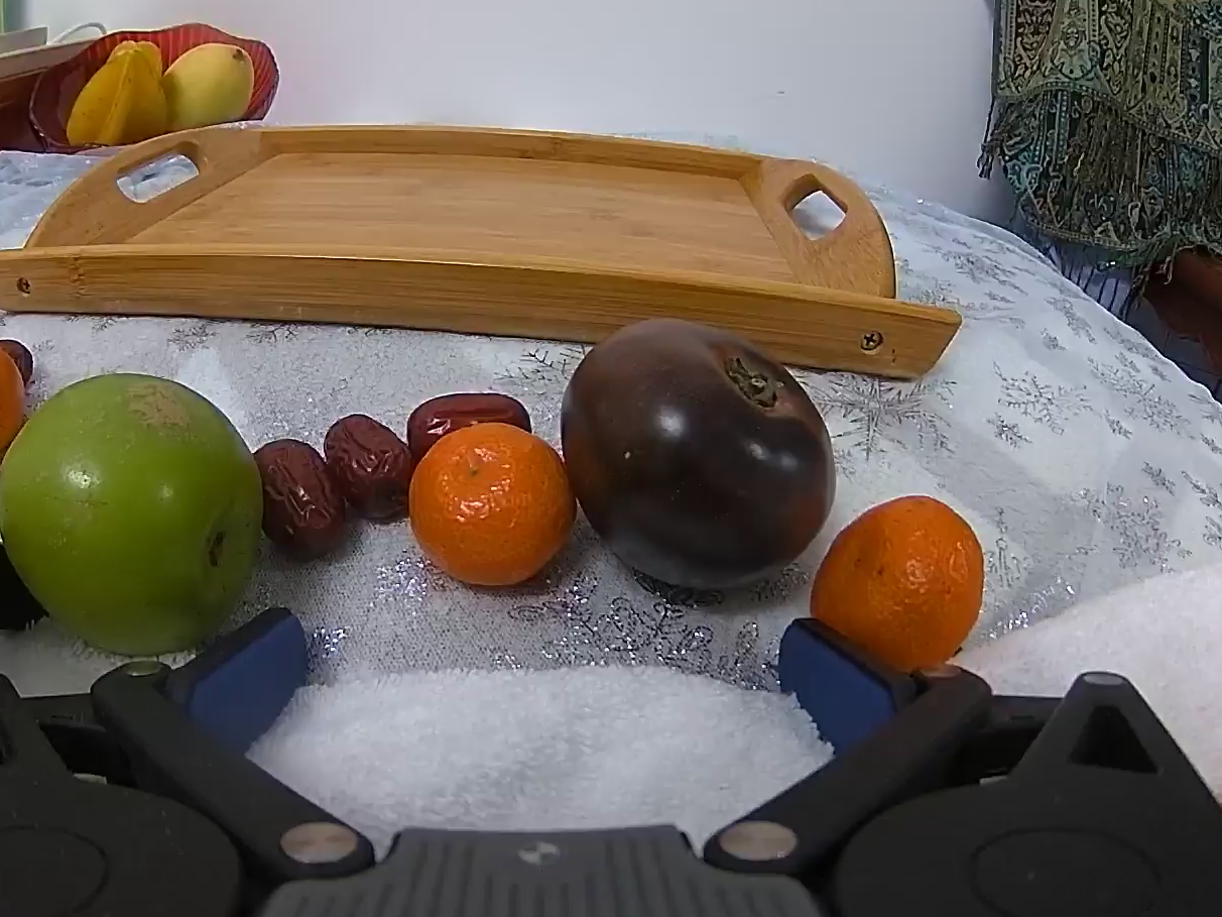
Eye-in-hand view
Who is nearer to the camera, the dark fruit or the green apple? green apple
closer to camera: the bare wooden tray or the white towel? white towel
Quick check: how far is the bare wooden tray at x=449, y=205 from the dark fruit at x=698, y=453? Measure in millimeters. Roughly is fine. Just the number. 250
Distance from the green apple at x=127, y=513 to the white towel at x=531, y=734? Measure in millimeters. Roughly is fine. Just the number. 81
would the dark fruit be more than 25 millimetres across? yes
